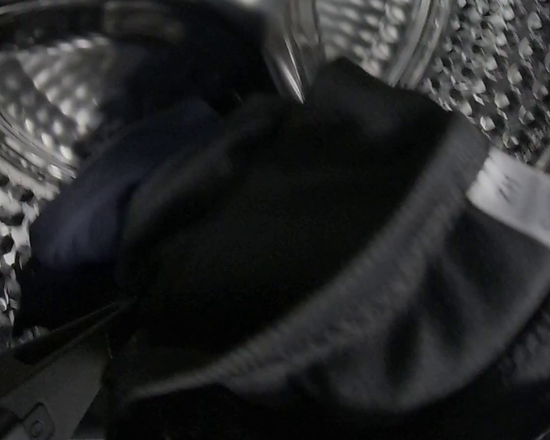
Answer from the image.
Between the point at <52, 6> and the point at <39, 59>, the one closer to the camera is the point at <52, 6>.
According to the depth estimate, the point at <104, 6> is 0.113 m from the camera.
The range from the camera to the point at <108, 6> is 0.114 m.
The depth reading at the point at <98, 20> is 0.119 m.
